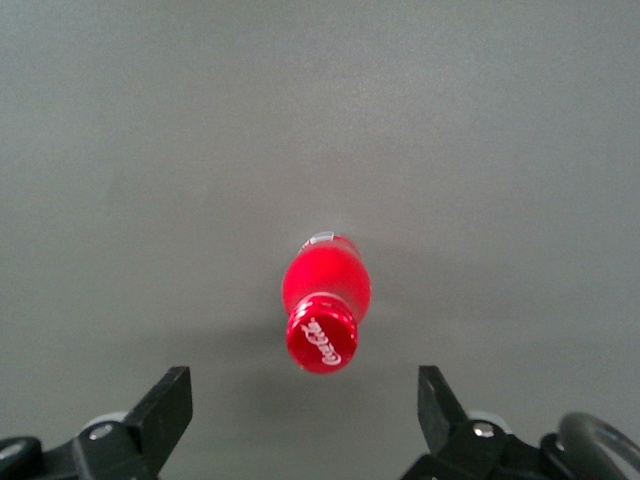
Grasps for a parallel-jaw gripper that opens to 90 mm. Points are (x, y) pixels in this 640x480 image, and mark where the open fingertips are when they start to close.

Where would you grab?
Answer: [[266, 298], [380, 298]]

